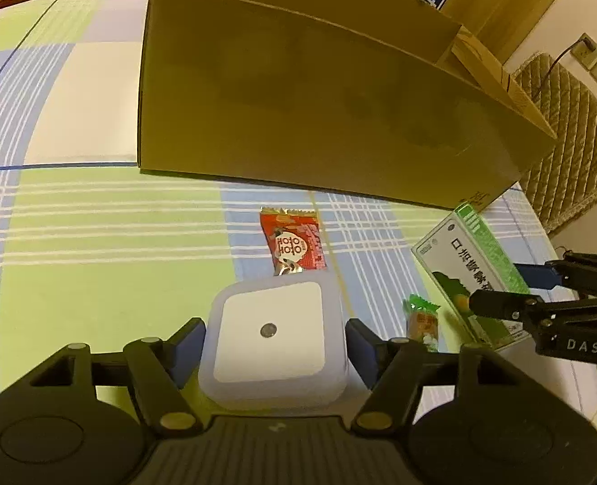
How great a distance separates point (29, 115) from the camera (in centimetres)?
19.0

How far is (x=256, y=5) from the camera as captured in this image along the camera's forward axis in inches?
4.79

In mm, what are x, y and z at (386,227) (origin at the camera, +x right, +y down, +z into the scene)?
(72, -13, 271)

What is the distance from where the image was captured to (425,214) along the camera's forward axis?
11.85 inches

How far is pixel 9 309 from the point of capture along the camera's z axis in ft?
0.432

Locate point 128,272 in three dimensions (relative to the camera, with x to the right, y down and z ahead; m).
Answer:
(-0.097, 0.017, 0.174)

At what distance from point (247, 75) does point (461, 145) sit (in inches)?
6.49

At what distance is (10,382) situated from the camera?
4.48 inches

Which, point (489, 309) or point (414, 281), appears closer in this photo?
point (489, 309)

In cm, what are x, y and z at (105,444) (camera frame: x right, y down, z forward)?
(-3.5, 3.7, 4.6)

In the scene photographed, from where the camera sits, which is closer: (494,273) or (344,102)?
(344,102)

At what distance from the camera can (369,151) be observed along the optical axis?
22.4 cm

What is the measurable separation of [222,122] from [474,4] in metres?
0.813

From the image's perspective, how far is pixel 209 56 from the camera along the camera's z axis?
0.142 m

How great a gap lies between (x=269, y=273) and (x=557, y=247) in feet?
2.832

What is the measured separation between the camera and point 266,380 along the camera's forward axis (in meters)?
0.119

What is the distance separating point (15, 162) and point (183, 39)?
15.6 centimetres

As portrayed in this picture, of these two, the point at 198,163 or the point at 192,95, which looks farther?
the point at 198,163

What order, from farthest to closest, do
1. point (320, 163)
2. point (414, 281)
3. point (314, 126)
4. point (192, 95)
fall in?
point (414, 281), point (320, 163), point (314, 126), point (192, 95)

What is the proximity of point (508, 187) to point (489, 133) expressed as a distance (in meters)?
0.106

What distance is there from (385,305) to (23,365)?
23.2cm

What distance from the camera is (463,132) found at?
21.3cm

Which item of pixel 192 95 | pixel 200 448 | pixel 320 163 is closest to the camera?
pixel 200 448
